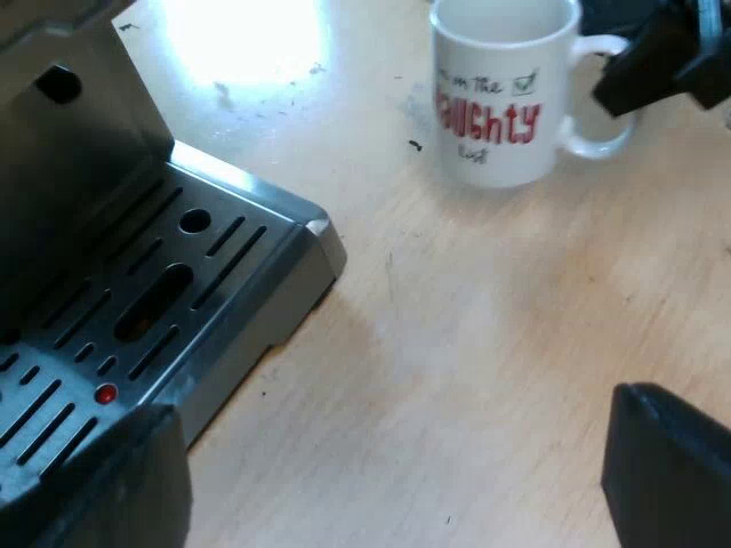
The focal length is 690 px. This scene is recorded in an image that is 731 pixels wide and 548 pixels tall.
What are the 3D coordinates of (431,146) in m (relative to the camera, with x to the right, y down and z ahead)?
(0.042, -0.109, 0.521)

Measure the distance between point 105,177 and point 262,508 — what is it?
0.702 feet

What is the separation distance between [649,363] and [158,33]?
0.488 m

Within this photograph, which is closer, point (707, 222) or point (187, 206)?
point (187, 206)

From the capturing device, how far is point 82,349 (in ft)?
1.200

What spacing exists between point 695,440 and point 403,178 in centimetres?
42.3

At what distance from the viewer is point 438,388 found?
40.6 cm

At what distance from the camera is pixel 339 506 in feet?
1.214

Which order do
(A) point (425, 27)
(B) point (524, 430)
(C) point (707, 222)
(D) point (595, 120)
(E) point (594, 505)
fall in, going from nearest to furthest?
(E) point (594, 505) → (B) point (524, 430) → (C) point (707, 222) → (D) point (595, 120) → (A) point (425, 27)

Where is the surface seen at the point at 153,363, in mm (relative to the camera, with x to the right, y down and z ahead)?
(-114, 37, 358)

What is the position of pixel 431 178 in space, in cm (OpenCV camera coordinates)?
(4.1, -8.2, 50.2)

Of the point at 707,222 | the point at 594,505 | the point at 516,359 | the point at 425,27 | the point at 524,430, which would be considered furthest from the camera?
the point at 425,27

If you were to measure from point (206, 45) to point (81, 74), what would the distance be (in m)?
0.250

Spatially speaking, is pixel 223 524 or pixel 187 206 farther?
pixel 187 206

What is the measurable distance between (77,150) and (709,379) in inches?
15.02

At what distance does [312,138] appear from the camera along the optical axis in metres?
0.531

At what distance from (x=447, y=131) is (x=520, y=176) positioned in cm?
5.4

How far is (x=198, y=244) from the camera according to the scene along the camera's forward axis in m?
0.402

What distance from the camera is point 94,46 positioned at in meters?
0.372

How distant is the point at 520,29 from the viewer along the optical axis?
422 millimetres

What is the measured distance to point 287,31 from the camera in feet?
1.997

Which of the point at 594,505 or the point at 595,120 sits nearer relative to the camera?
the point at 594,505

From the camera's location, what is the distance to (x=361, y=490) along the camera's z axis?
1.227 ft
